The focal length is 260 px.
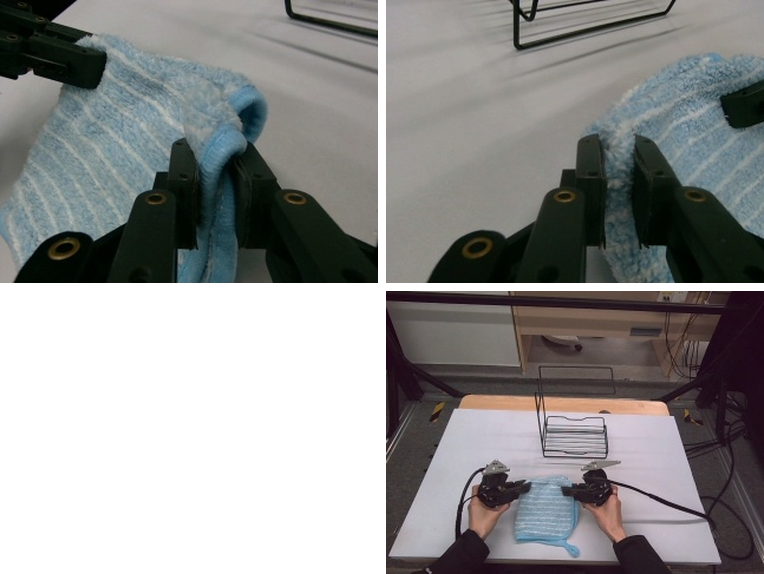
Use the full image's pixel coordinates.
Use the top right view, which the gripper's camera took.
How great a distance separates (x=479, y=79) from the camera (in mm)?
184

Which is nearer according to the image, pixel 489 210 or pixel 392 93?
pixel 489 210

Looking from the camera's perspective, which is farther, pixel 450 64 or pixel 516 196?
pixel 450 64

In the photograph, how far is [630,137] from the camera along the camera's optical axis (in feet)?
0.317

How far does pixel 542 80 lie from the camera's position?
0.646ft

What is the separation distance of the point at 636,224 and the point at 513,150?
98 mm

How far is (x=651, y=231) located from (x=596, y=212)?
0.017 m

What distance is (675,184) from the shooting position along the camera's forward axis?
0.071 metres

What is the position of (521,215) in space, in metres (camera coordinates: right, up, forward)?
(-0.029, -0.040, 0.140)

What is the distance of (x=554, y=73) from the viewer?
204 mm

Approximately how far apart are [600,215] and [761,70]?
0.142 meters

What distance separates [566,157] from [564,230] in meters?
0.109

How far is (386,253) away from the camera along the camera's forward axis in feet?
0.390

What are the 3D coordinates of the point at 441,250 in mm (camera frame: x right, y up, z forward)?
(-64, -52, 124)

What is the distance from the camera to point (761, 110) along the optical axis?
138mm

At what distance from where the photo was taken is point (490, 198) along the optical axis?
14.2cm

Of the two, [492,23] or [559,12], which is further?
[559,12]
